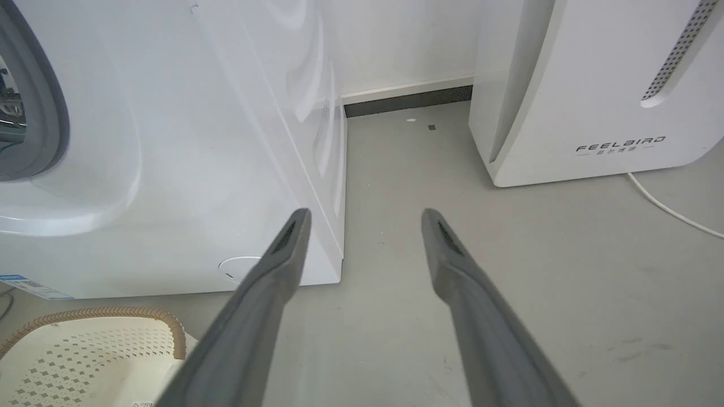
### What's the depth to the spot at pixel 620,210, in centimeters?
49.1

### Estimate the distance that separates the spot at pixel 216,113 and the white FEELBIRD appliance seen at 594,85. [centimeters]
45.8

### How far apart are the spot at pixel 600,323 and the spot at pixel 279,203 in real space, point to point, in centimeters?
47.7

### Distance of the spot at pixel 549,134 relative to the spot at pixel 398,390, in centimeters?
44.6

